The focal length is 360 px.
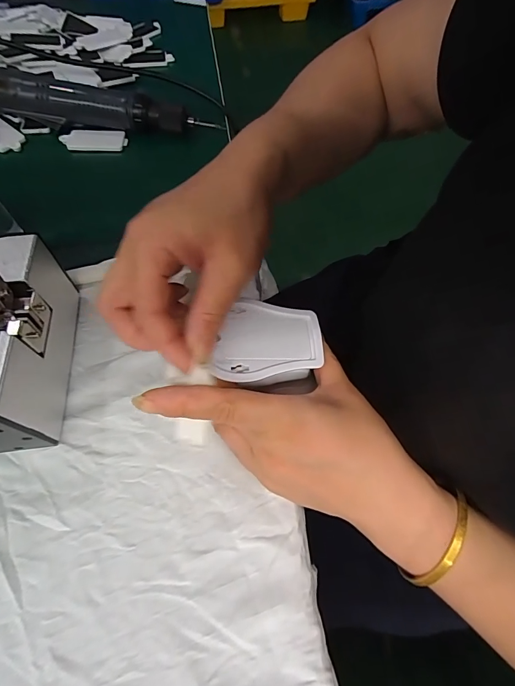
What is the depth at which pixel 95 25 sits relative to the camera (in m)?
0.465

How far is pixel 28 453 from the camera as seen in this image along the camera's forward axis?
26.0cm

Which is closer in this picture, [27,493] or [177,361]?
[177,361]

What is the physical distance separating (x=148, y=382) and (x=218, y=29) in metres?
2.106

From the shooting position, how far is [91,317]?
312 mm

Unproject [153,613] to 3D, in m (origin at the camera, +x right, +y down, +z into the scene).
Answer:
(-0.060, 0.155, 0.230)

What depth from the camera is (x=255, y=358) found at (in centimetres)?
24.6

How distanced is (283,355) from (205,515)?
4.57 inches

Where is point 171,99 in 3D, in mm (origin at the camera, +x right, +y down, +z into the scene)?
(-106, -300, 421)

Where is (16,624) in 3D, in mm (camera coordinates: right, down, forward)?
(-136, 158, 227)

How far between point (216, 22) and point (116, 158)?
1.860 meters

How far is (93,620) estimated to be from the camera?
0.229 metres

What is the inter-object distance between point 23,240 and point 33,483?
0.162m

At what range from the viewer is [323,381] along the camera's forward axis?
24.7 centimetres

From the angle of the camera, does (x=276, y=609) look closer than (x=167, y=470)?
Yes

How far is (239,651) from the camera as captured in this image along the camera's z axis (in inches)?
8.81

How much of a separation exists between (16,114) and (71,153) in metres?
0.077

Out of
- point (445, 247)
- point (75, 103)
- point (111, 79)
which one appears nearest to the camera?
point (445, 247)

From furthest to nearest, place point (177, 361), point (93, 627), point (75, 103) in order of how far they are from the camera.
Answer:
point (75, 103)
point (93, 627)
point (177, 361)

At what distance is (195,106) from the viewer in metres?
0.424

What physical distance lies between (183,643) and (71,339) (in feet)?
0.708

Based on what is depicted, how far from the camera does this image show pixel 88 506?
0.252 m

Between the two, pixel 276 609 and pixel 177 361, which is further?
pixel 276 609
